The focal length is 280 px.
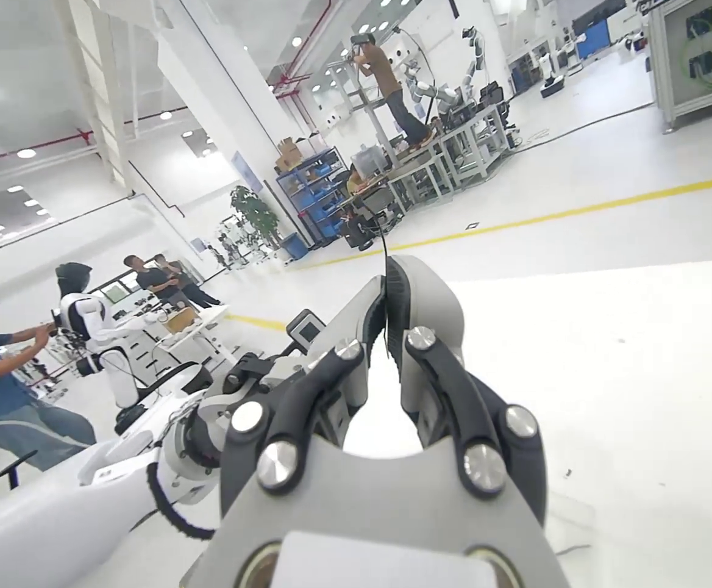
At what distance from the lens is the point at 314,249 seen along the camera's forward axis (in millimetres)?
5717

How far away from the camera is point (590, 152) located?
2.44m

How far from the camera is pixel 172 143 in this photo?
6185 mm

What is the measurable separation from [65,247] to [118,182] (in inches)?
66.30

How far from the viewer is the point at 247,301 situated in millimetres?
5012

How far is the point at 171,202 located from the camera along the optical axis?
6382 mm

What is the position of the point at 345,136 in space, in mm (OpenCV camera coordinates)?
(-179, -3032, 5014)

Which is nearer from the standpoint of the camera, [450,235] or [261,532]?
[261,532]

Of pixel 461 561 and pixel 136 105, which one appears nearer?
pixel 461 561

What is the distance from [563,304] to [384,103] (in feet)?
13.72

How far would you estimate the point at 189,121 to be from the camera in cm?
614.4

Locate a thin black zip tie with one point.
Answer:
(384, 249)

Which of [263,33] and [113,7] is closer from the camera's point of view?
[113,7]

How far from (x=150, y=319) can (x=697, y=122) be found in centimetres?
490.3

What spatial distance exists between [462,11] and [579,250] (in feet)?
17.84

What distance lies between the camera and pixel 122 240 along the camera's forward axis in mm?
6113

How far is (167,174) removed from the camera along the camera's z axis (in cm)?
627.8

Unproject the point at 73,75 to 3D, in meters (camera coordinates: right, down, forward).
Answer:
(-4.604, -3.621, 4.673)
